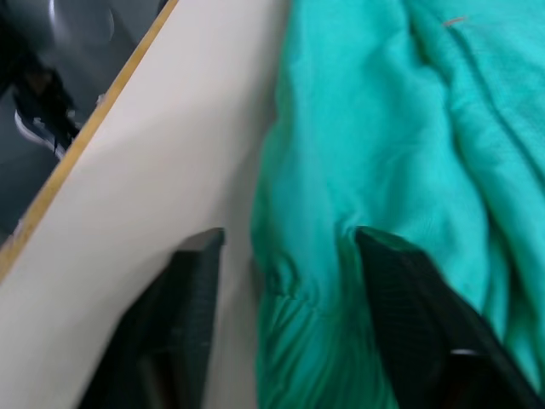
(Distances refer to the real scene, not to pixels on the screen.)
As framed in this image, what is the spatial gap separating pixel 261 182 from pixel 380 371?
0.059 metres

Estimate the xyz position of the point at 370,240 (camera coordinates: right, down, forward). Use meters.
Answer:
(0.025, 0.010, 0.087)

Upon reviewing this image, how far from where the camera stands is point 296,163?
0.094 metres

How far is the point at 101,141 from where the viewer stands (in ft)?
0.385

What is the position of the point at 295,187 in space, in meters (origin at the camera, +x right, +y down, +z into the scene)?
(0.006, -0.004, 0.092)

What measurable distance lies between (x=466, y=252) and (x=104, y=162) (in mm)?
121

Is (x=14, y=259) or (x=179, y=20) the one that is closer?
(x=14, y=259)

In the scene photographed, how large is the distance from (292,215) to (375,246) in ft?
0.074

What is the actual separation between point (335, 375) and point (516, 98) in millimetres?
123

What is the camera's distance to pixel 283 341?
78 mm

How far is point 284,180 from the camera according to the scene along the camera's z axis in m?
0.092

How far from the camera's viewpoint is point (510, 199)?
104mm

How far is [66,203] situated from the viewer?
0.104 meters

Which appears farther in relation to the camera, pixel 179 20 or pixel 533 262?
pixel 179 20

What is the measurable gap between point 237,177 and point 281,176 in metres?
0.038

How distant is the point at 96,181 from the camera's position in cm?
11.2

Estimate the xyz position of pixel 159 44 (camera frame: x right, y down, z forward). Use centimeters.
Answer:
(-5.0, -7.0, 14.7)

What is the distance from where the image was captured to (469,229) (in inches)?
3.97

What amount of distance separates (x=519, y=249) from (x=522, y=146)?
0.041 metres

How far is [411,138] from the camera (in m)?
0.117
